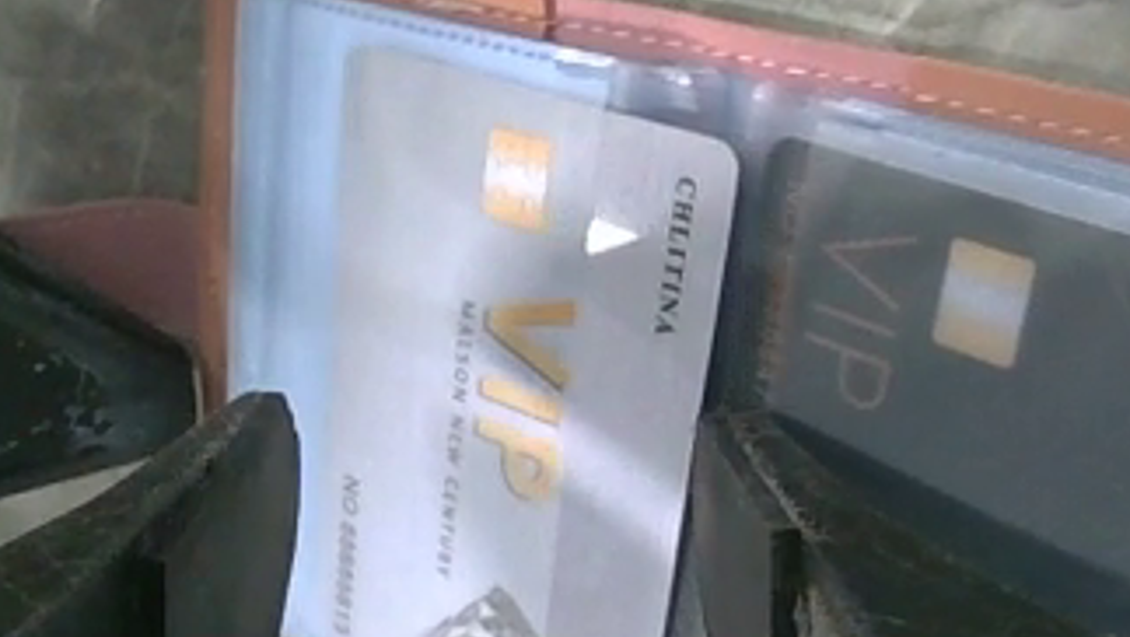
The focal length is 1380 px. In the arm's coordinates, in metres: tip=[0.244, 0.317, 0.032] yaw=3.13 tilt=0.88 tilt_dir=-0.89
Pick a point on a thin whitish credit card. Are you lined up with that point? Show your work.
Thin whitish credit card: pixel (533, 236)
Where the gripper would land if lowered straight down: (593, 382)
Error right in the picture ≈ -0.009 m
Error up in the picture ≈ 0.016 m
Picture right, in the arm's axes = (cos(yaw), sin(yaw)) = (cos(3.13), sin(3.13)) = (-1.000, 0.012)
Picture up, in the arm's axes = (-sin(yaw), cos(yaw)) = (-0.012, -1.000)
Move = error right · picture right + error up · picture up = -0.009 · (-1.000, 0.012) + 0.016 · (-0.012, -1.000) = (0.009, -0.016) m
New position = tip + move = (0.244, 0.317) + (0.009, -0.016) = (0.253, 0.301) m
Length of the move = √(0.009² + (-0.016)²) = 0.018 m
Lined up (within 0.02 m)? 0.018 < 0.02, so yes
